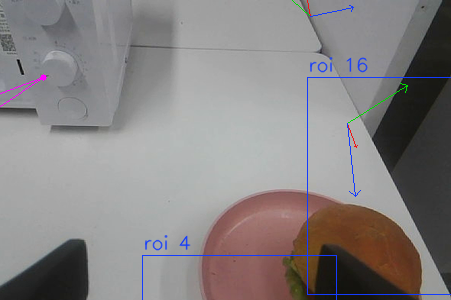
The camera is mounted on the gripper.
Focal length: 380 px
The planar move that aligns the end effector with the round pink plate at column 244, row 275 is 4 centimeters right and 15 centimeters down.
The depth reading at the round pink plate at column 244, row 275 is 36 centimeters.
